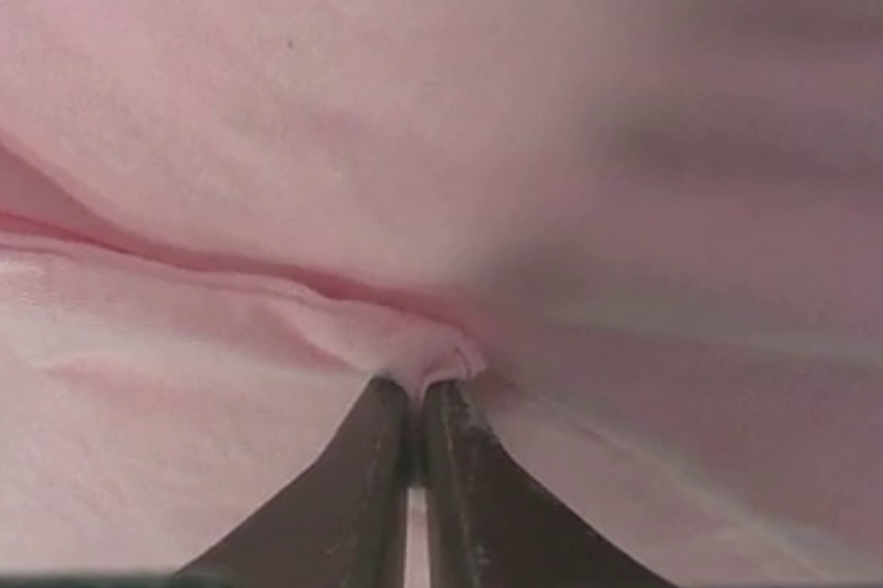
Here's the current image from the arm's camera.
Question: How distant is the pink fabric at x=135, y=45 from the gripper fingertips in m? Answer in a sentence.
Answer: Right now, the pink fabric is 0.064 meters from the gripper tips.

